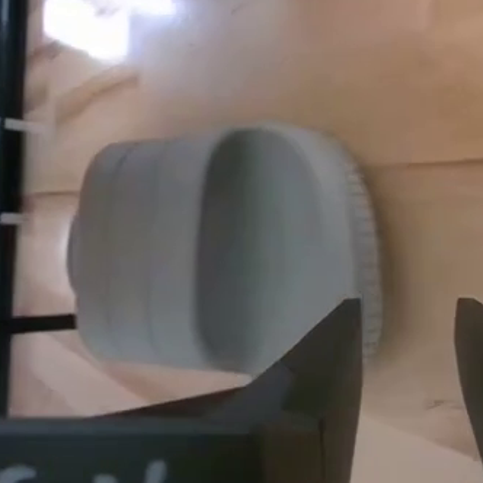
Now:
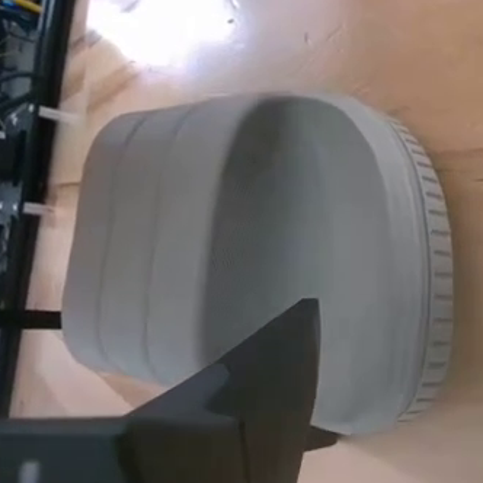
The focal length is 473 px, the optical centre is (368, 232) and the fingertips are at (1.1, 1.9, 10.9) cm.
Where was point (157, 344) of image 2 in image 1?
[162, 337]
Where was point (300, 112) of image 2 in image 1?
[259, 144]
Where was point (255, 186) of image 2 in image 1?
[226, 206]
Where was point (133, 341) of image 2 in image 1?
[141, 336]
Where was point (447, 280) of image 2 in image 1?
[373, 269]
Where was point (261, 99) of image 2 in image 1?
[227, 134]
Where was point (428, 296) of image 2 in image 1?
[361, 283]
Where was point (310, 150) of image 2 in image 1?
[269, 175]
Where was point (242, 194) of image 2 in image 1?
[216, 212]
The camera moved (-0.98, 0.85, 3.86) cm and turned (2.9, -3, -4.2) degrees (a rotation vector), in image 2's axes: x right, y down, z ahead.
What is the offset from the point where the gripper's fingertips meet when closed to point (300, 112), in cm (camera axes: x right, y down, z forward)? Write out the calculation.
Same point in image 1: (259, 144)
Lens distortion: small
Corrected for the turn = (259, 144) rotated by (-2.9, 3, 4.2) degrees = (291, 163)
Parallax in y = 163 − 112 = 51 px
Pixels from centre = 163 − 232 = -69 px
Depth = (focal length × move down − pixels from centre × move ahead) ÷ parallax = (473 × 0.85 − (-69) × 3.86) ÷ 51 = (402.05 − (-266.34)) ÷ 51 = 668.39 ÷ 51 = 13.1 cm
Right of the camera = (x − centre x) × depth ÷ focal length = (300 − 368) × 13.1 ÷ 473 = -1.9 cm
Down from the camera = (y − centre y) × depth ÷ focal length = (112 − 232) × 13.1 ÷ 473 = -3.3 cm
Offset = (right, down, depth) − fingertips = (-1.9, -3.3, 13.1) − (1.1, 1.9, 10.9) = (-3.0, -5.2, 2.2) cm
If I closed now, would that point be between the fingertips? no
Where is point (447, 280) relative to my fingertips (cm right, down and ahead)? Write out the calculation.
Same point in image 1: (373, 269)
Lens distortion: small
Corrected for the turn = (373, 269) rotated by (-2.9, 3, 4.2) degrees = (394, 294)
Parallax in x = 394 − 447 = -53 px
Pixels from centre = 394 − 368 = 26 px
Depth = (focal length × move right − pixels from centre × move ahead) ÷ parallax = (473 × (-0.98) − 26 × 3.86) ÷ (-53) = (-463.54 − 100.36) ÷ (-53) = -563.9 ÷ (-53) = 10.6 cm
Right of the camera = (x − centre x) × depth ÷ focal length = (447 − 368) × 10.6 ÷ 473 = 1.8 cm
Down from the camera = (y − centre y) × depth ÷ focal length = (280 − 232) × 10.6 ÷ 473 = 1.1 cm
Offset = (right, down, depth) − fingertips = (1.8, 1.1, 10.6) − (1.1, 1.9, 10.9) = (0.7, -0.8, -0.3) cm
If I closed now, would that point be between the fingertips? yes
